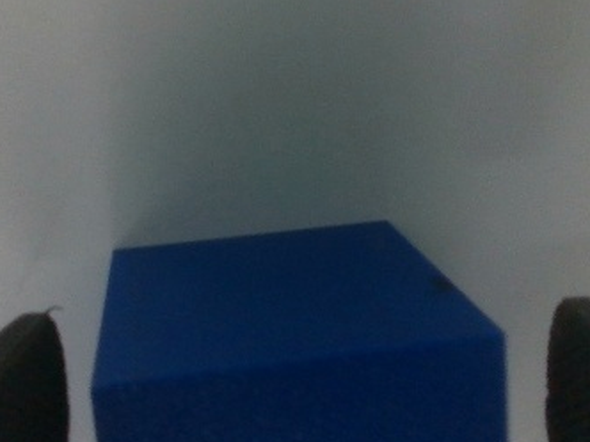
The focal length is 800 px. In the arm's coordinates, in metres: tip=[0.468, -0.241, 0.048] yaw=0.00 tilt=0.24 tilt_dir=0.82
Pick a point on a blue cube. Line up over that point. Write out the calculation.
Blue cube: pixel (302, 357)
Spot straight below the gripper: (314, 357)
Error right in the image ≈ -0.004 m
Error up in the image ≈ 0.007 m
Image right, in the arm's axes = (cos(yaw), sin(yaw)) = (cos(0.00), sin(0.00)) = (1.000, 0.000)
Image up, in the arm's axes = (-sin(yaw), cos(yaw)) = (0.000, 1.000)
Move = error right × image right + error up × image up = -0.004 × (1.000, 0.000) + 0.007 × (0.000, 1.000) = (-0.004, 0.007) m
Target = tip + move = (0.468, -0.241) + (-0.004, 0.007) = (0.464, -0.234) m
Length of the move = √((-0.004)² + 0.007²) = 0.008 m
Lined up already (within 0.02 m)? 0.008 < 0.02, so yes
